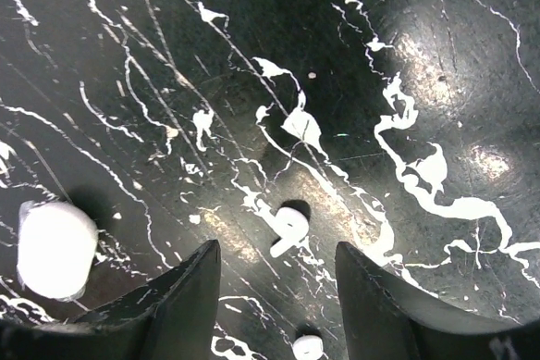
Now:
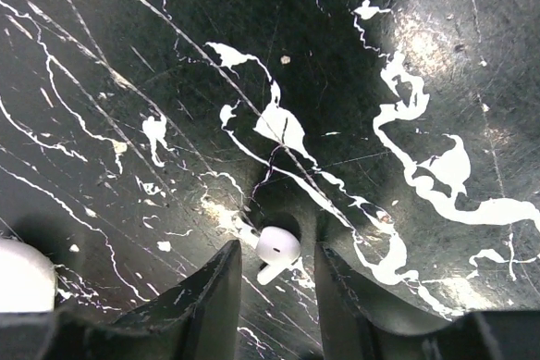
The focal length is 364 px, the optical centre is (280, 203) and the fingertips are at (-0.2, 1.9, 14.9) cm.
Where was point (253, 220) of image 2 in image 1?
[272, 201]
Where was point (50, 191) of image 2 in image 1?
[107, 164]
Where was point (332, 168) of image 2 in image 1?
[339, 163]
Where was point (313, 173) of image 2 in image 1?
[325, 165]
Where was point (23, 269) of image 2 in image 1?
[75, 229]
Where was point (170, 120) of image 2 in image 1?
[216, 114]
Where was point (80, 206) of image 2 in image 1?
[130, 180]
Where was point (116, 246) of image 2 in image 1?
[153, 216]
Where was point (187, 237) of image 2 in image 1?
[215, 212]
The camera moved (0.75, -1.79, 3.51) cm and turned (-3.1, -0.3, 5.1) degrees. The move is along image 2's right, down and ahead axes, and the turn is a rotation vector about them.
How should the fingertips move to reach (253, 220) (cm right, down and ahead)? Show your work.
In image 1: (272, 201)
Lens distortion: small
Corrected for the turn = (272, 201) rotated by (3.1, 0.3, -5.1) degrees = (273, 182)
Shift in y = 182 - 220 = -38 px
Pixels from centre = 182 - 203 = -21 px
Depth = (focal length × move down - pixels from centre × move ahead) / shift = (364 × (-1.79) - (-21) × 3.51) / (-38) = (-651.56 - (-73.71)) / (-38) = -577.85 / (-38) = 15.2 cm
Right of the camera = (x - centre x) × depth / focal length = (253 - 280) × 15.2 / 364 = -1.1 cm
Down from the camera = (y - centre y) × depth / focal length = (220 - 203) × 15.2 / 364 = 0.7 cm
Offset = (right, down, depth) - fingertips = (-1.1, 0.7, 15.2) - (-0.2, 1.9, 14.9) = (-0.9, -1.2, 0.3) cm
If I closed now, would that point be between the fingertips? maybe
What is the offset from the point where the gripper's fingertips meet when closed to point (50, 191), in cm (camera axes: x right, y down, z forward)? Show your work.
In image 1: (107, 164)
Lens distortion: small
Corrected for the turn = (107, 164) rotated by (3.1, 0.3, -5.1) degrees = (105, 160)
Shift in x = 105 - 50 = 55 px
Pixels from centre = 105 - 280 = -175 px
Depth = (focal length × move right - pixels from centre × move ahead) / shift = (364 × 0.75 - (-175) × 3.51) / 55 = (273 - (-614.25)) / 55 = 887.25 / 55 = 16.1 cm
Right of the camera = (x - centre x) × depth / focal length = (50 - 280) × 16.1 / 364 = -10.2 cm
Down from the camera = (y - centre y) × depth / focal length = (191 - 203) × 16.1 / 364 = -0.5 cm
Offset = (right, down, depth) - fingertips = (-10.2, -0.5, 16.1) - (-0.2, 1.9, 14.9) = (-10.0, -2.4, 1.2) cm
If I closed now, would that point be between the fingertips? no
